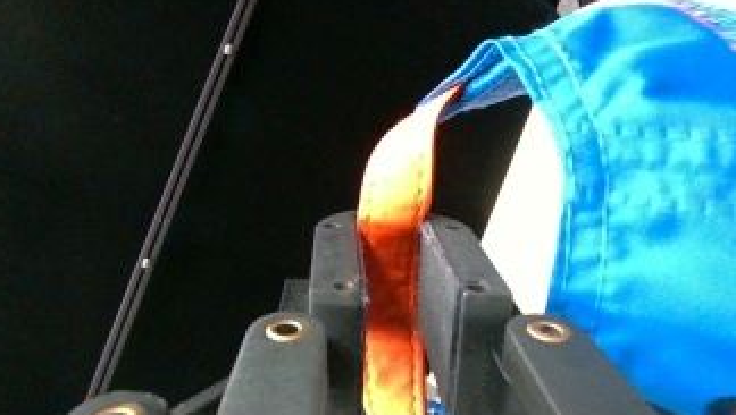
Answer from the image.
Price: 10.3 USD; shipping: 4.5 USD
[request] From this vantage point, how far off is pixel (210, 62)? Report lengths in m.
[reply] 1.155m or so.
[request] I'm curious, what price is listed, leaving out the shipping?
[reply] The listed price is 10.3 USD.
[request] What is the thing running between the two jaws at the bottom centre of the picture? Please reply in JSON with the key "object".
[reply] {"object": "orange fabric strap"}
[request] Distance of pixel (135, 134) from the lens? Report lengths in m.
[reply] The camera is 1.110m from pixel (135, 134).
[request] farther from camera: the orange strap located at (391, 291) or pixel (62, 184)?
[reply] Pixel (62, 184) is more distant.
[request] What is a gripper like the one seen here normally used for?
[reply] Grasping and holding objects
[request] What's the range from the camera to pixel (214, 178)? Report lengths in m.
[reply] It's 1.186m away.
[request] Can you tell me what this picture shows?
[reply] A dark mechanical gripper is holding an orange strap next to a stitched bright blue fabric item, against a mostly black background.
